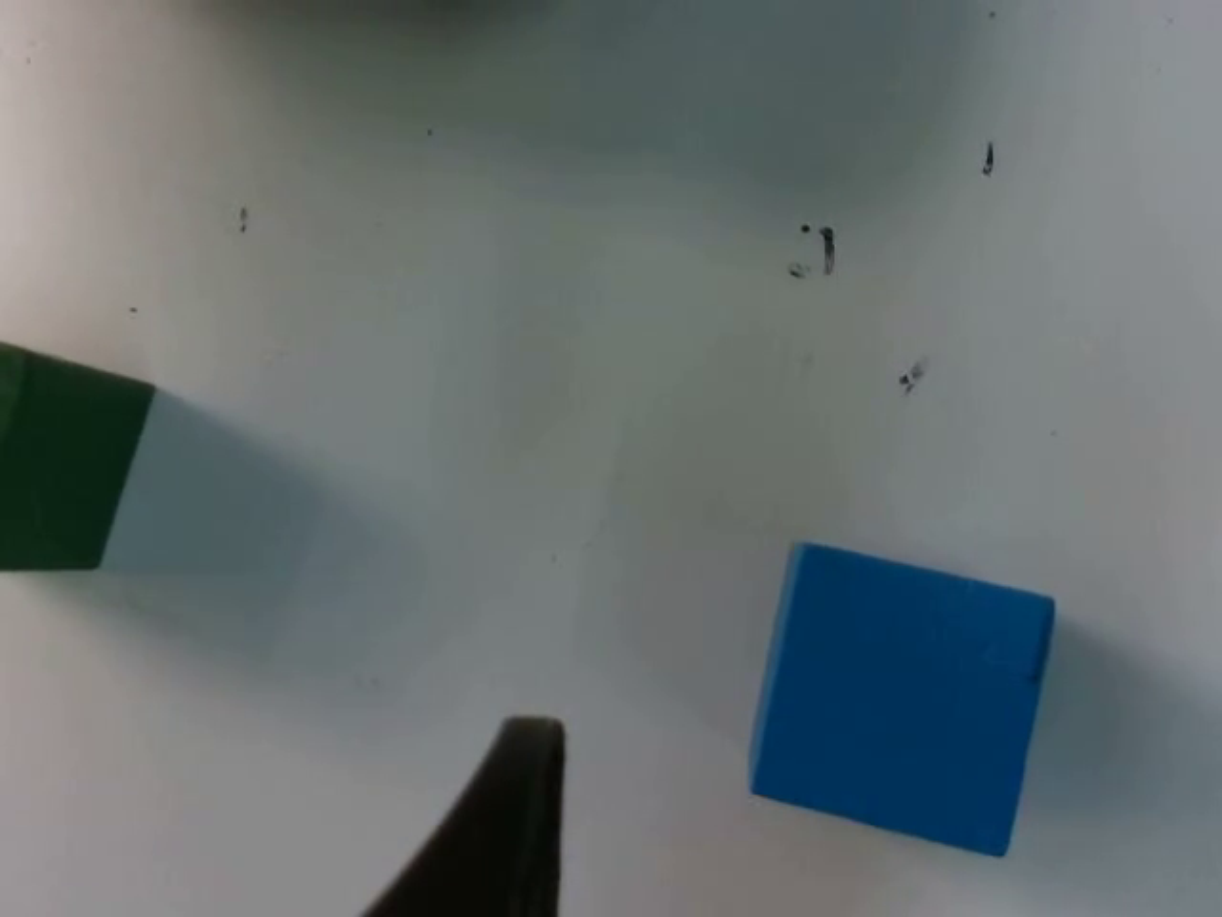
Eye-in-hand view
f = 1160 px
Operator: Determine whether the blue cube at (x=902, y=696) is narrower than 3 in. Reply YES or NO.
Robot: YES
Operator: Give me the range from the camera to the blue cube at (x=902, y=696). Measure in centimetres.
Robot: 22.4 cm, roughly.
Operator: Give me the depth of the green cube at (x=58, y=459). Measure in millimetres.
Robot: I'd say 269 mm.
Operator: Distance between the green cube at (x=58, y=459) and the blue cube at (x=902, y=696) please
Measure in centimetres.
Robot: Roughly 19.4 cm.
